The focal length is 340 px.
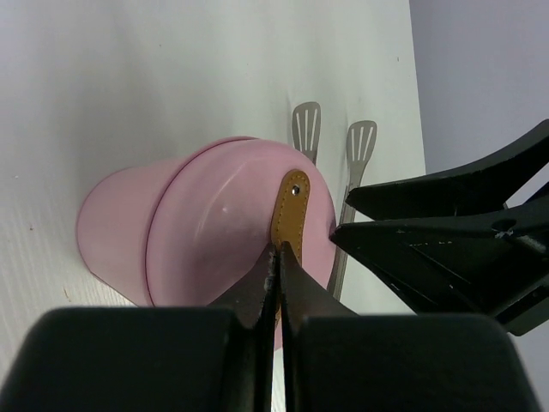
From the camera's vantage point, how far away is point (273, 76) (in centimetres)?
36.9

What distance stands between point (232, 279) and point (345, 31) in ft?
1.389

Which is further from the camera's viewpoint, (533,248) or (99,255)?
(99,255)

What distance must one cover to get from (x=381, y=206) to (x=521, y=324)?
0.096m

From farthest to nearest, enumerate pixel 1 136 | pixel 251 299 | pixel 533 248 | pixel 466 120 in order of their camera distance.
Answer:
pixel 466 120 → pixel 1 136 → pixel 533 248 → pixel 251 299

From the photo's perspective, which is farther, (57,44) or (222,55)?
(222,55)

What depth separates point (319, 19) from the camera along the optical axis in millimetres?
419

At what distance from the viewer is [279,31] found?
37.4 centimetres

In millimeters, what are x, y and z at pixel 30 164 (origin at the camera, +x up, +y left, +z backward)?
(29, 170, -228)

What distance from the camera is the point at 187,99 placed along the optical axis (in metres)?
0.303

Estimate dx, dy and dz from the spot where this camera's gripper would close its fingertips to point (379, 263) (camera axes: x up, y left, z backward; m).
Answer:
(-0.011, -0.056, -0.032)

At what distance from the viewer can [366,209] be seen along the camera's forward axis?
0.223 meters

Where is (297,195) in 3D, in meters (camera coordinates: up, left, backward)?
(0.006, -0.008, -0.159)

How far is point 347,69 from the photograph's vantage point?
45.8 centimetres

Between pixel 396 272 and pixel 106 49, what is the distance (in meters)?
0.264

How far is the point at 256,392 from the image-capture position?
6.3 centimetres

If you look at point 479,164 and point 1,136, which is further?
point 1,136

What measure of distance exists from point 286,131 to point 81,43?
0.209m

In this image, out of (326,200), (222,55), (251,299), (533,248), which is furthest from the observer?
(222,55)

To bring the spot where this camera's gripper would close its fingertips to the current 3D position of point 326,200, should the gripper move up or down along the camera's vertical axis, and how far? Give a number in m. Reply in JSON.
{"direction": "up", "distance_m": 0.022}

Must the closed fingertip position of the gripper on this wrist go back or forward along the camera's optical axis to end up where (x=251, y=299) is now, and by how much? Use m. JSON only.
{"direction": "back", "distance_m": 0.065}

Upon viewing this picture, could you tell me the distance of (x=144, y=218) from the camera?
14.0 centimetres

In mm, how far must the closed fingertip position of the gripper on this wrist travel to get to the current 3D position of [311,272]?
34

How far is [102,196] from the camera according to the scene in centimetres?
23.7

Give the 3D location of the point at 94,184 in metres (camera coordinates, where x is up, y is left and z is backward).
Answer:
(0.018, 0.140, -0.254)

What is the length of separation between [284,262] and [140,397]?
0.087 m

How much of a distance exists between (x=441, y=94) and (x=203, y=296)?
63.8cm
